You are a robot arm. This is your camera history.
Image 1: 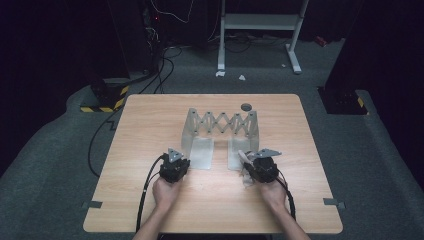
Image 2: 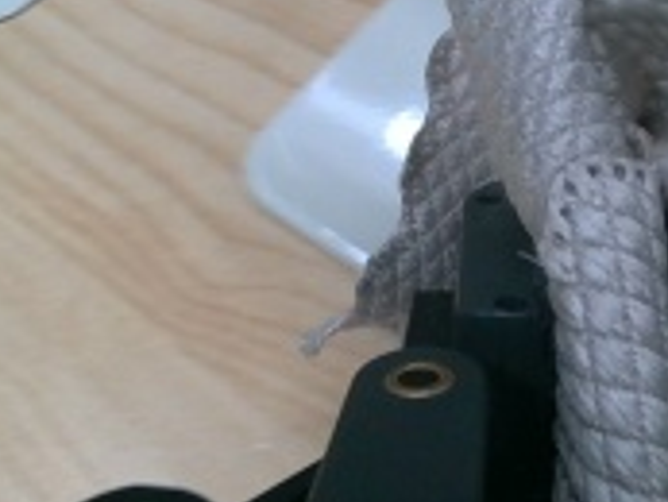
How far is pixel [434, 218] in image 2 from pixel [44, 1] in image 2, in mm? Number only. 109
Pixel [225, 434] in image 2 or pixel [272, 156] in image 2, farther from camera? pixel [272, 156] in image 2
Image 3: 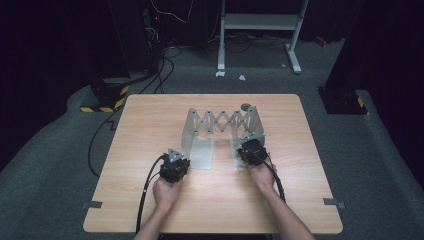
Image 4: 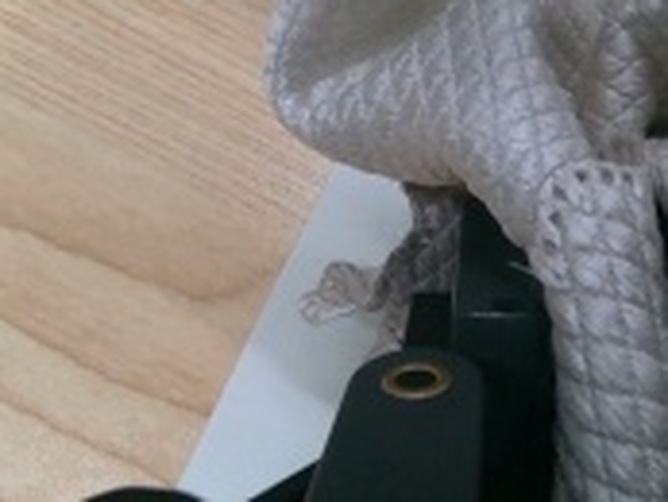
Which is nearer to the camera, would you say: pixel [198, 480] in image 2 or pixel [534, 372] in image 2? pixel [534, 372] in image 2
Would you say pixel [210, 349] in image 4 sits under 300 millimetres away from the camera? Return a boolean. True
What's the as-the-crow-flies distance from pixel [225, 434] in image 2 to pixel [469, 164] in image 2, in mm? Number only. 55
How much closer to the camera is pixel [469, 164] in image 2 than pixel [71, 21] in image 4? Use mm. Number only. 36
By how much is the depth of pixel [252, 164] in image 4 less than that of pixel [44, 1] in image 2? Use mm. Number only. 47
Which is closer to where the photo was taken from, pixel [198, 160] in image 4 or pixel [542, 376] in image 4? pixel [542, 376] in image 4
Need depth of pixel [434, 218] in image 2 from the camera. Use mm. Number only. 111
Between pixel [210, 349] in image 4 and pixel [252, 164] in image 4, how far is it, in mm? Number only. 29
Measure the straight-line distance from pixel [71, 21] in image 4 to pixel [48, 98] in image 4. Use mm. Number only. 15
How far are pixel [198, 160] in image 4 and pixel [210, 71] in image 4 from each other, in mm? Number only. 16
